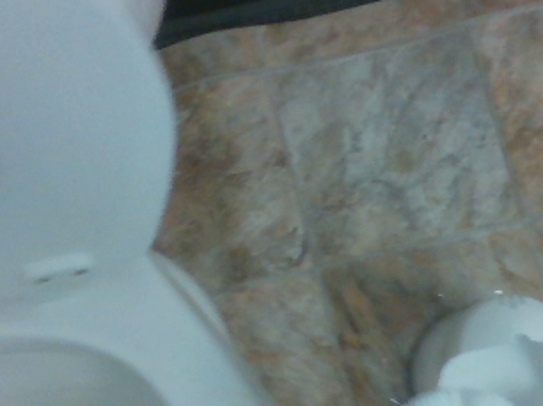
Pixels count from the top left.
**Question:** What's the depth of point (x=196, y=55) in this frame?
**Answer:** 1.05 m

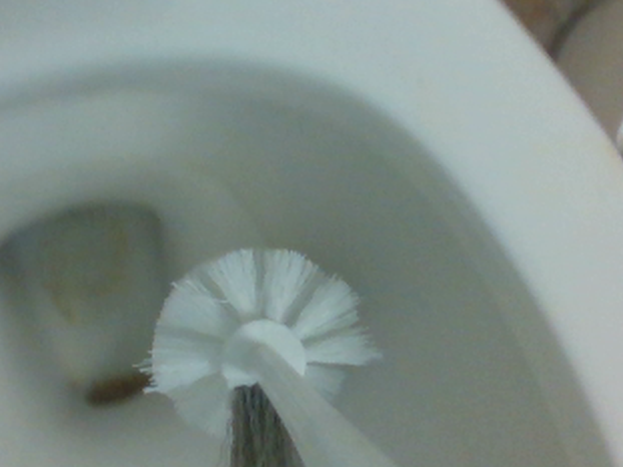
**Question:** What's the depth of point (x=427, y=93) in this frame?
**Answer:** 0.34 m

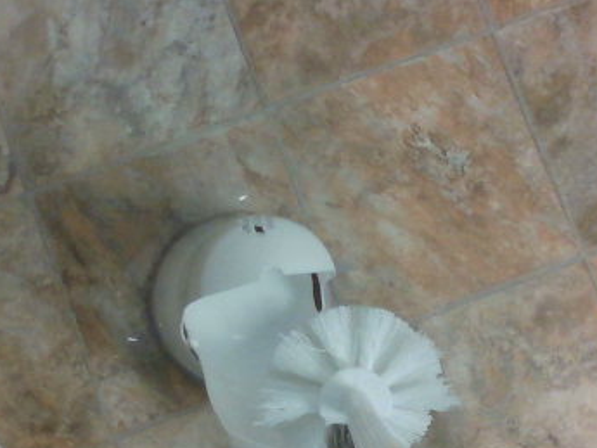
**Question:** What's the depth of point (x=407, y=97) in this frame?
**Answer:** 0.86 m

